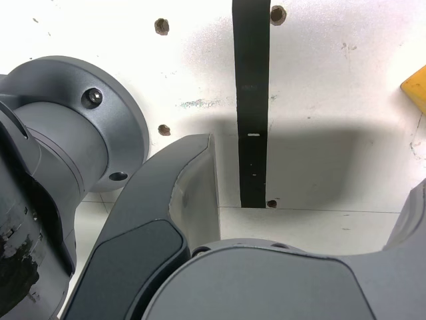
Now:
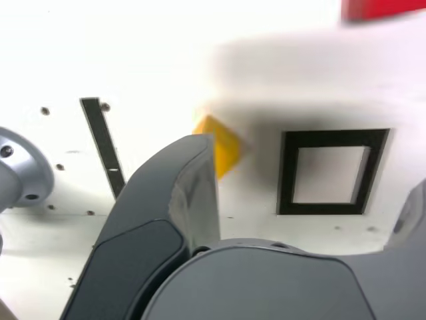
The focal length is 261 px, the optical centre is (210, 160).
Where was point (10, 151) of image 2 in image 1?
[96, 100]
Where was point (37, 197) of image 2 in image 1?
[124, 176]
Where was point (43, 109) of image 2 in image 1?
[160, 23]
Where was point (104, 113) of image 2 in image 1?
[271, 26]
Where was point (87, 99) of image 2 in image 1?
[246, 2]
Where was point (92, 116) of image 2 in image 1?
[242, 34]
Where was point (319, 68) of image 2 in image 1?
out of view
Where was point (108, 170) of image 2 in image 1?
[244, 135]
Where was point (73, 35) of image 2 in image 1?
out of view
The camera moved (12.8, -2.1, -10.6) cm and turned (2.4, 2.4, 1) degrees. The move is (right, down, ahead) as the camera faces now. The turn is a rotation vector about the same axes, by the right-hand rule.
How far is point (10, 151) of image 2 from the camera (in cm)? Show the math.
Same point in image 1: (96, 100)
Lens distortion: small
With the camera's turn undone = (96, 100) rotated by (-2.4, -2.4, -1) degrees = (83, 112)
Disparity in x = 83 - 10 = 73 px
Pixels from centre = 83 - 210 = -127 px
Depth = (focal length · move right - pixels from centre · move ahead) / disparity = (261 · 12.8 - (-127) · (-10.6)) / 73 = (3340.8 - 1346.2) / 73 = 1994.6 / 73 = 27.3 cm
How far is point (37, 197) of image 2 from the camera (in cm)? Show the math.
Same point in image 1: (124, 176)
Lens distortion: small
With the camera's turn undone = (124, 176) rotated by (-2.4, -2.4, -1) degrees = (112, 189)
Disparity in x = 112 - 37 = 75 px
Pixels from centre = 112 - 210 = -98 px
Depth = (focal length · move right - pixels from centre · move ahead) / disparity = (261 · 12.8 - (-98) · (-10.6)) / 75 = (3340.8 - 1038.8) / 75 = 2302 / 75 = 30.7 cm
